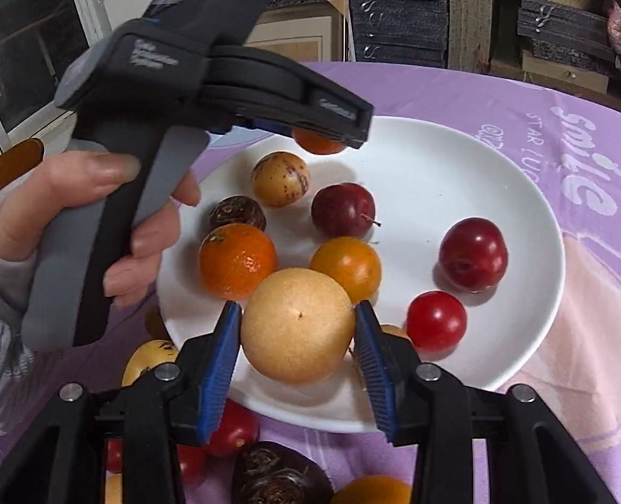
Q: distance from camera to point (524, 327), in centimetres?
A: Around 13.1 cm.
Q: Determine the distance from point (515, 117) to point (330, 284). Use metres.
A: About 0.374 m apart.
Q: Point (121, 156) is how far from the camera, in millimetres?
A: 97 mm or so.
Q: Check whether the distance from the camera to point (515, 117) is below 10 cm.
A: no
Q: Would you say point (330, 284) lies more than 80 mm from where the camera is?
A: yes
